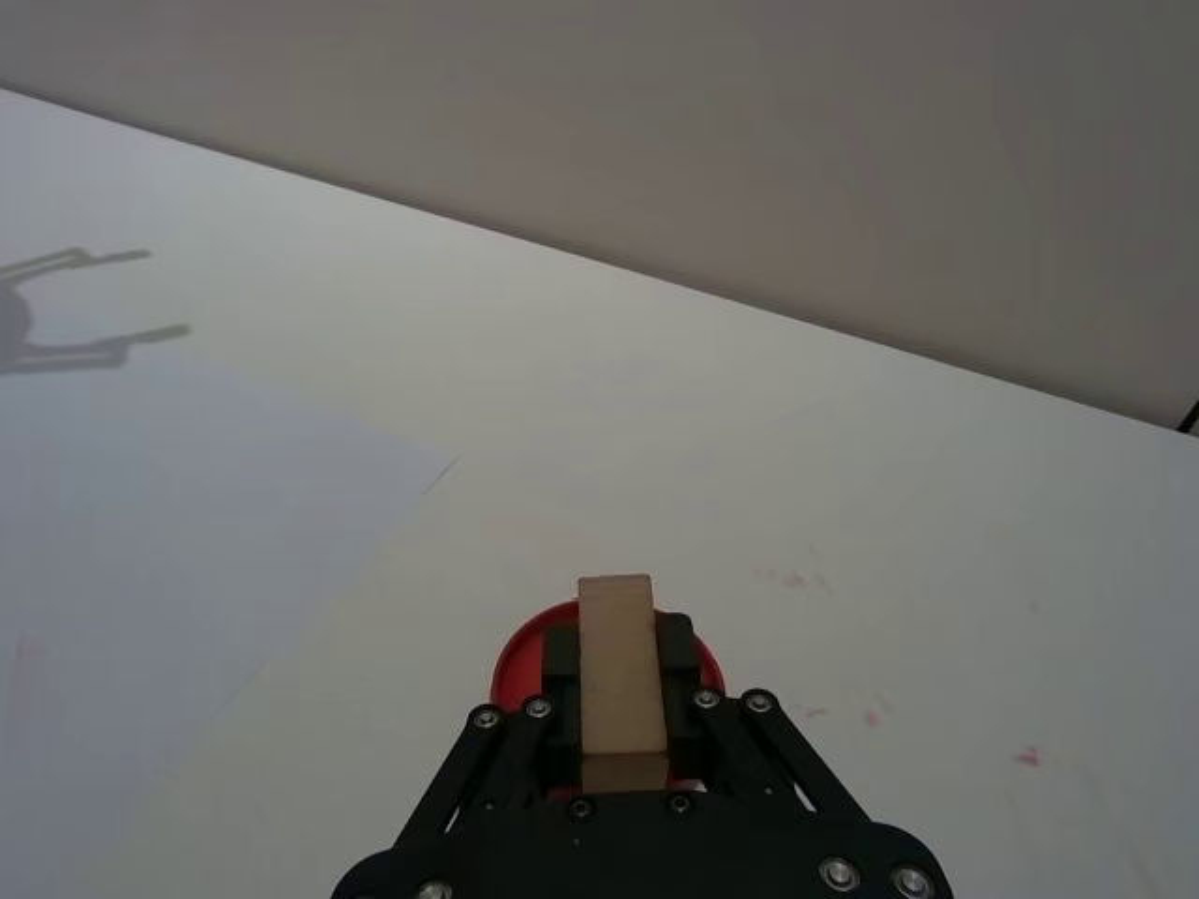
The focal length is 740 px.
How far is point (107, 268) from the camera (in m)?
0.364
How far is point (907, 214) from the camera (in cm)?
34.5
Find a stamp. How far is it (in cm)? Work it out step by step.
Location: (619, 682)
Endpoints: (581, 684), (659, 681)
Size in the image = √((659 - 581)² + (684 - 681)²) = 78 px
Physical size ≈ 1.6 cm
Depth = focal length · physical size / size in the image = 740 · 1.6 / 78 = 15.2 cm
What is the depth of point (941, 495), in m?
0.291
